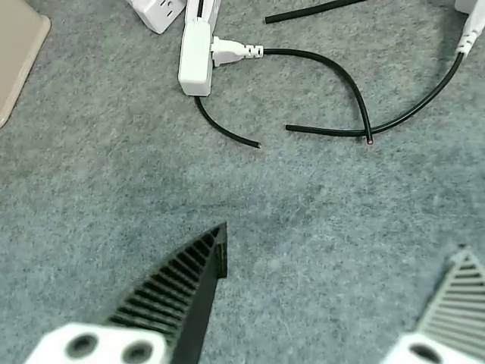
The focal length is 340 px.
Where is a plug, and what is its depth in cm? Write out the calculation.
Pixel: (233, 51)
Opposite edges: (212, 51), (263, 51)
Size in the image = 263 − 212 = 51 px
Physical size ≈ 3.9 cm
Distance from the camera = focal length × physical size ÷ size in the image = 340 × 3.9 ÷ 51 = 26.0 cm
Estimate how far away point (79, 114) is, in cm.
31.2
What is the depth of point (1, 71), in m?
0.333
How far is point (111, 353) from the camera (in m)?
0.072
